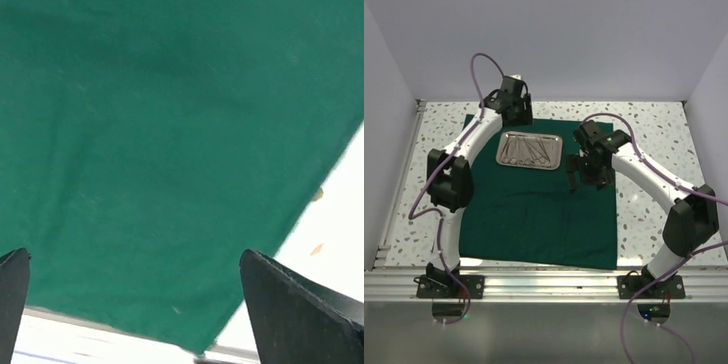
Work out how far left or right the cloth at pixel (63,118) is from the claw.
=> Left: 4.7 centimeters
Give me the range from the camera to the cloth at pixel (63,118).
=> 24.7 centimeters
